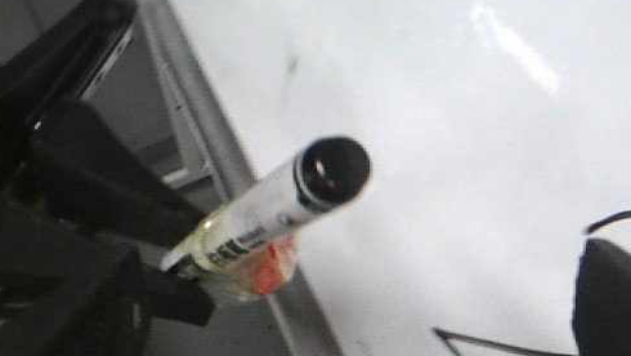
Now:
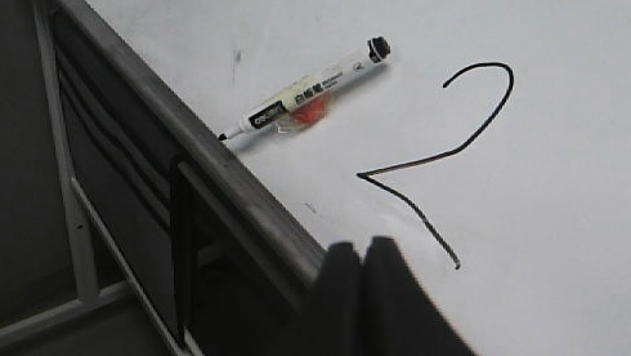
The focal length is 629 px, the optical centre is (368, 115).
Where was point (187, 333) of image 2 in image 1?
hidden
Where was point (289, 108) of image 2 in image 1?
hidden
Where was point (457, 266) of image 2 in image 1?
out of view
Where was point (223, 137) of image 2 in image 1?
hidden
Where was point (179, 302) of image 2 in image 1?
hidden
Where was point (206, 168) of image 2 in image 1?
hidden
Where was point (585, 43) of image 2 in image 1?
out of view
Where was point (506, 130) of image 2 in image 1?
out of view
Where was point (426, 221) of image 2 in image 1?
out of view
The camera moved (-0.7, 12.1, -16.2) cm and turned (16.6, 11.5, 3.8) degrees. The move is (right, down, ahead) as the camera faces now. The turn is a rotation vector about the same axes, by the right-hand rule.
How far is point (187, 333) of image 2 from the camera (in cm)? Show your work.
In image 1: hidden, so can't triangulate
Estimated depth ~ 76.5 cm
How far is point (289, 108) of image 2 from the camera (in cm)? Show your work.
In image 1: hidden, so can't triangulate
Estimated depth ~ 41.6 cm
